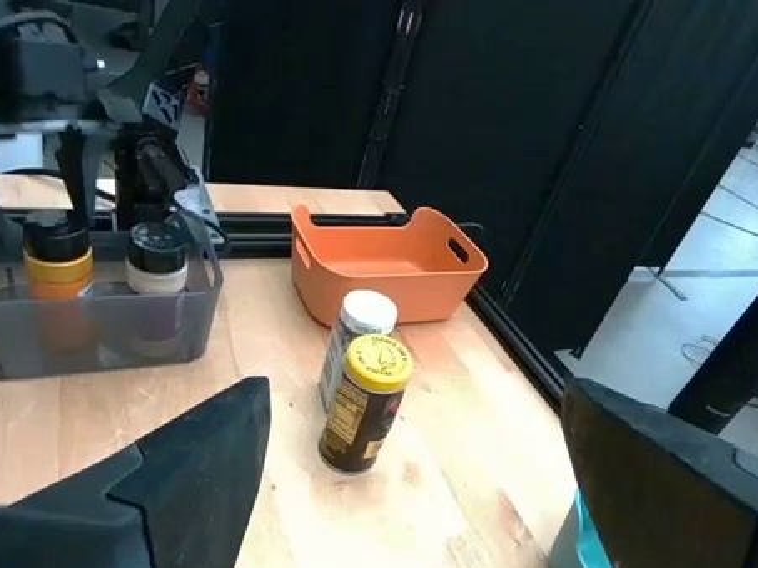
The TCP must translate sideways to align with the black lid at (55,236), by 23 cm to the left.
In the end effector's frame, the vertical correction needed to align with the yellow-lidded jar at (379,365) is 12 cm down.
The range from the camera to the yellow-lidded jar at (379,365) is 38 cm.
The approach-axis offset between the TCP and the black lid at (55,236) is 28 cm.
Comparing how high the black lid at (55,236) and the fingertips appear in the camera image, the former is higher.
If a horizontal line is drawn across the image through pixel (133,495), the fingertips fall above it.
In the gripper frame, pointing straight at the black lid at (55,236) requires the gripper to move down.
